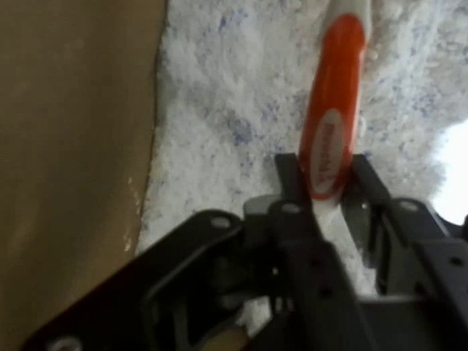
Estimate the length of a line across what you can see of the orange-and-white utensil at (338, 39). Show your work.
Physical span ≈ 1.3 cm
Edges: (322, 37), (366, 44)
Span in pixels = √((366 - 322)² + (44 - 37)²) = 45 px
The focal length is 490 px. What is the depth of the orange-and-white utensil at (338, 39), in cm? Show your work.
Depth = focal length × physical span / span in pixels = 490 × 1.3 / 45 = 14.2 cm
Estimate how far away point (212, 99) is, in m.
0.19
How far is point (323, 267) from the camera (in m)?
0.10
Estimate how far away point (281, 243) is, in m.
0.11
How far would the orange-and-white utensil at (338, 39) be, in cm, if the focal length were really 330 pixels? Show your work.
Depth = focal length × physical span / span in pixels = 330 × 1.3 / 45 = 9.5 cm
